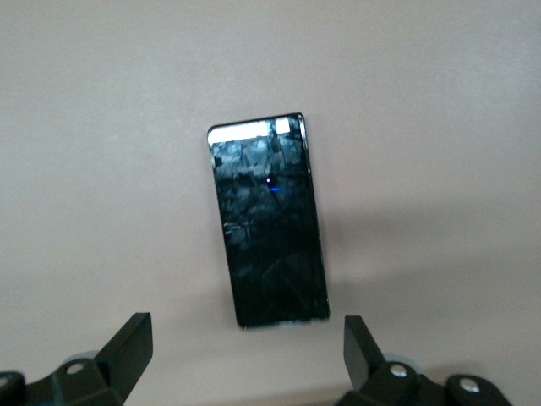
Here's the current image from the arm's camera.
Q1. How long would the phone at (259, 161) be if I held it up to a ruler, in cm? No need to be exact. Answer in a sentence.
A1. Based on the photo, the length of the phone at (259, 161) is estimated at 16cm.

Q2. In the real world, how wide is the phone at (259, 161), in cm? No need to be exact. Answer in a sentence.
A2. For the phone at (259, 161), the width is 7cm.

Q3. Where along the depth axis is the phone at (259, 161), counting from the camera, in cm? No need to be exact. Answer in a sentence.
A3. In camera coordinates, the phone at (259, 161) has a depth of 24cm.

